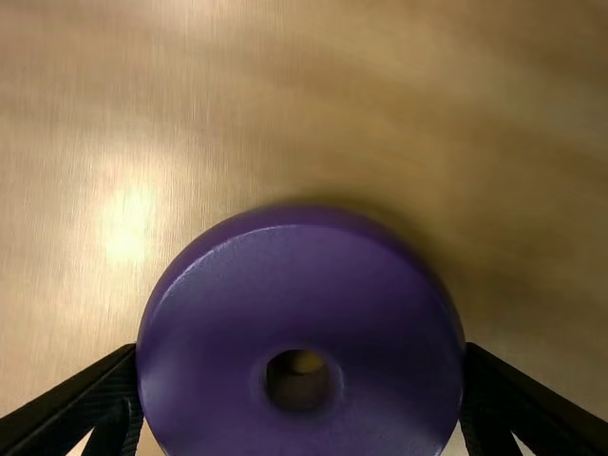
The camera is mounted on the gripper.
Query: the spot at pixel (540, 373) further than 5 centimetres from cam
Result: Yep.
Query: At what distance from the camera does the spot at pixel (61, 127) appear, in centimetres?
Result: Its depth is about 9.2 centimetres.
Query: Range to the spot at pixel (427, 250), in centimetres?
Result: Around 9.5 centimetres.
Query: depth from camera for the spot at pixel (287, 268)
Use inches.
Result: I'd estimate 2.9 inches.
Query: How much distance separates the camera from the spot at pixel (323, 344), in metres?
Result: 0.077 metres, roughly.
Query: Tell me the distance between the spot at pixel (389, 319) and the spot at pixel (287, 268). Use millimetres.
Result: It's about 23 millimetres.
